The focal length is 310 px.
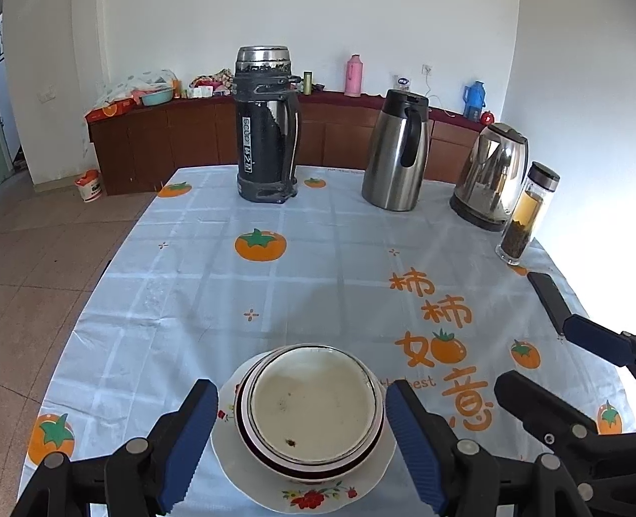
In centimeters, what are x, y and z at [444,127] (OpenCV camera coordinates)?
(98.9, -105.1, 212.4)

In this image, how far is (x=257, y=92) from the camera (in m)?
0.496

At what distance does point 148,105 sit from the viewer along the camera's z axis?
202.1 centimetres

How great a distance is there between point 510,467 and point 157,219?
2.204ft

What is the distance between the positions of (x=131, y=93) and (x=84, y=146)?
69.3 cm

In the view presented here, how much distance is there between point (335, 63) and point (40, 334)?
9.268 feet

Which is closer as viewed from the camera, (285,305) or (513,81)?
(285,305)

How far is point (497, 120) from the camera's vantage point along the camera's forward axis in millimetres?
2324

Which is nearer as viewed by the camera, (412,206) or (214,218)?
(214,218)

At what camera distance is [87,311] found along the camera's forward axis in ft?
1.253

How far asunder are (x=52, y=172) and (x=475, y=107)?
14.620 ft

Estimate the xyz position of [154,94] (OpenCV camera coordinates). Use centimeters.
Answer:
(-127.0, -139.2, 198.8)

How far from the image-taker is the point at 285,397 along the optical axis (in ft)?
0.889

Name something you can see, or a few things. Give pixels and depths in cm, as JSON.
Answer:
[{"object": "steel jug", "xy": [397, 152], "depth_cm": 58.5}, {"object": "white floral plate", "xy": [307, 498], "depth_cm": 20.3}, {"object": "tea bottle", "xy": [528, 215], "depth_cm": 50.3}, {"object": "dark thermos", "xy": [265, 125], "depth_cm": 54.5}, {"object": "electric kettle", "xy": [492, 177], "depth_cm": 61.3}, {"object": "light blue persimmon-print tablecloth", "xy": [197, 280], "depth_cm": 44.9}]

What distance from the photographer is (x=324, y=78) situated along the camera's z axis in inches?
88.65

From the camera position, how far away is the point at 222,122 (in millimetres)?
2103

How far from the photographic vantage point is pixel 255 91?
1.624ft

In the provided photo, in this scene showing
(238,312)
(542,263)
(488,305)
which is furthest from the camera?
(542,263)
